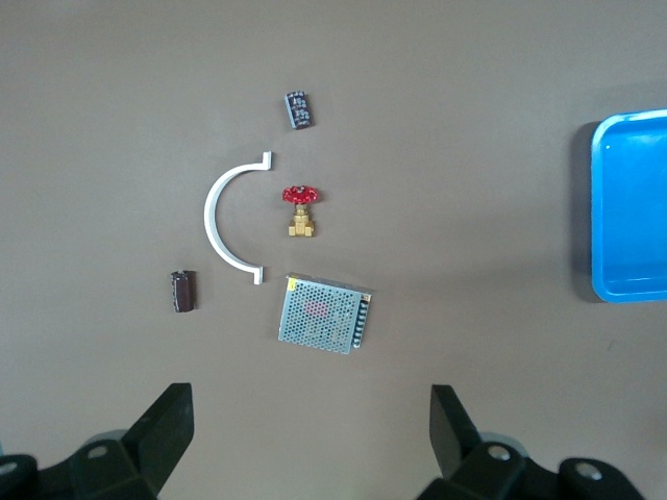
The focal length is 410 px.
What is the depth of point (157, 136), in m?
0.612
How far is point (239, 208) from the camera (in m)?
0.622
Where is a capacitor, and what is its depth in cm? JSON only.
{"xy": [183, 291], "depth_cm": 62.3}
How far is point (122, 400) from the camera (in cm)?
68.3
